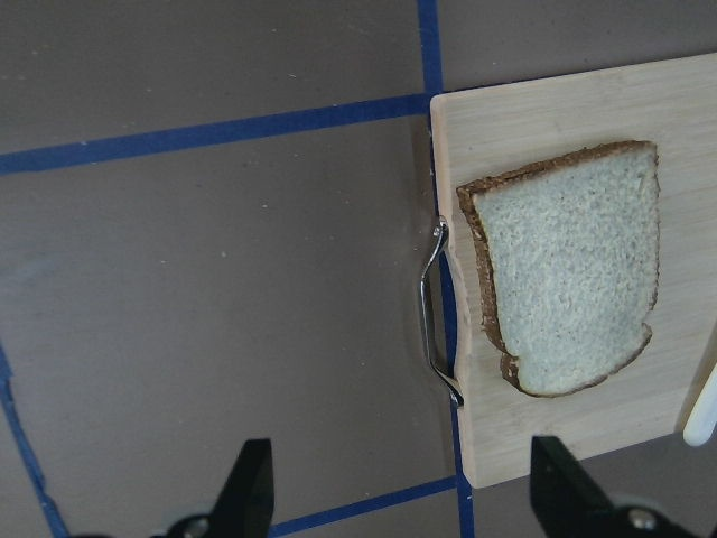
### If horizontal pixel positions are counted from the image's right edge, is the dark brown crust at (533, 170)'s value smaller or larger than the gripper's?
smaller

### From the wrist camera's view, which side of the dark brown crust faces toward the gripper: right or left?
left

